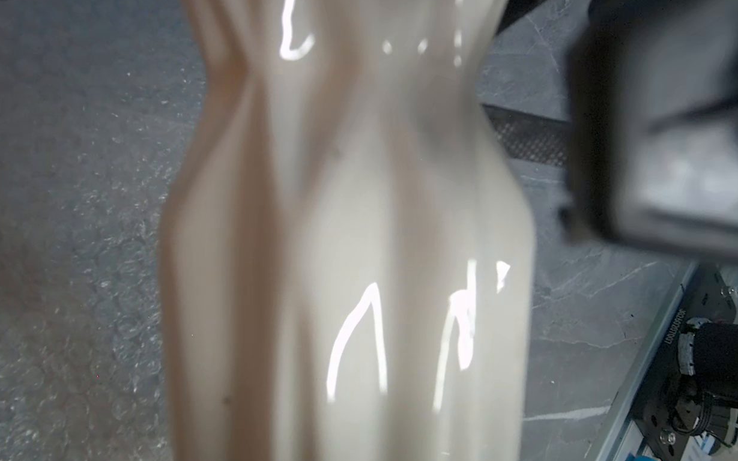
**Question:** Relative to the camera, is the point at <39, 219> nearer than the point at <708, 360>? Return a boolean.
**Answer:** True

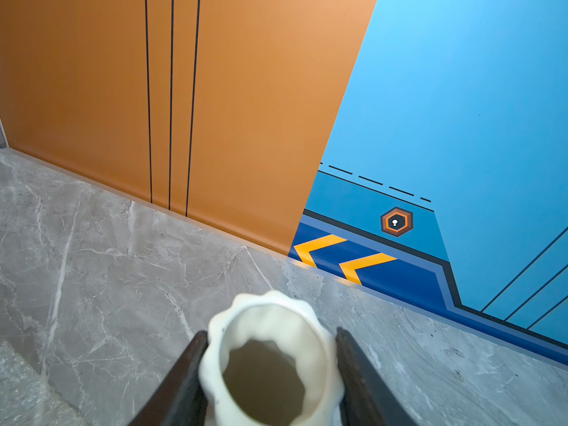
**Question:** Relative to the camera, is the point at <285, 321> nearer than the point at <206, 287>? Return a boolean.
**Answer:** True

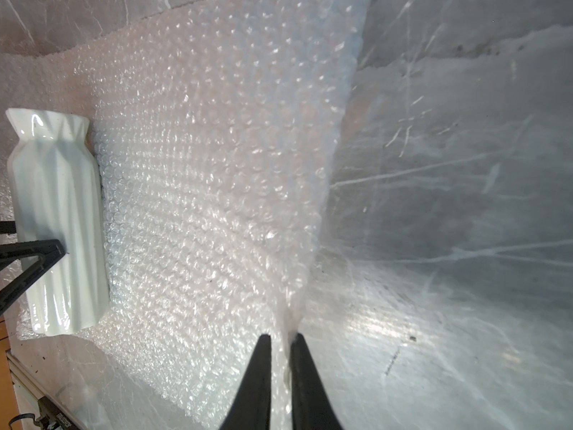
**Question:** Relative to the camera, is the point at <159, 173> nearer than the point at <451, 106>? Return a boolean.
**Answer:** False

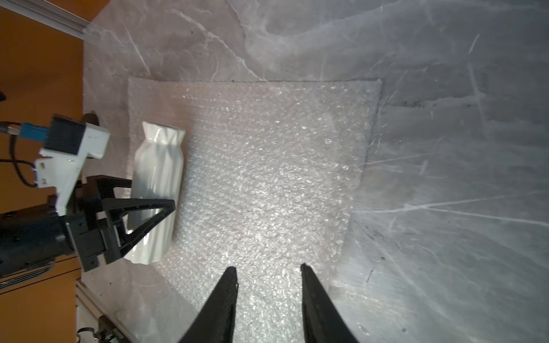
**Question:** Relative to the camera, is the point at <68, 95> nearer than the point at <400, 171>? Return a boolean.
**Answer:** False

